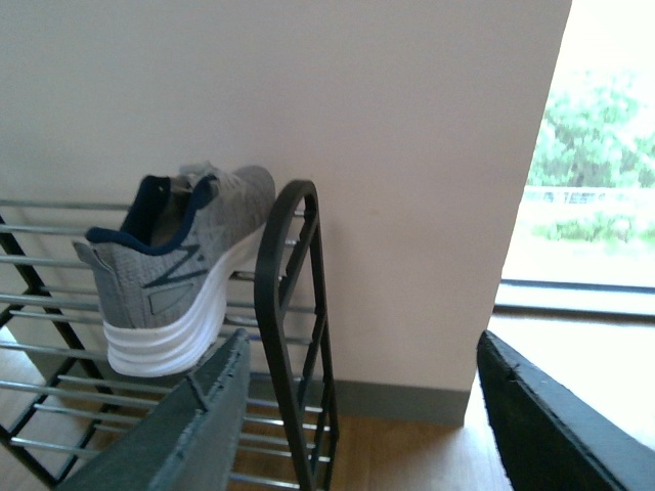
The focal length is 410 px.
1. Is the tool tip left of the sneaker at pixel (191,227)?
no
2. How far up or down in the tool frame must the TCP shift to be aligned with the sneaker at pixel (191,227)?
down 6.6 centimetres
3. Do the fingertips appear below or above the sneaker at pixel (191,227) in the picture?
below
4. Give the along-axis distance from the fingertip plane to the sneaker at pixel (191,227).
19.2 centimetres
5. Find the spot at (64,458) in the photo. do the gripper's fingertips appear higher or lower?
higher
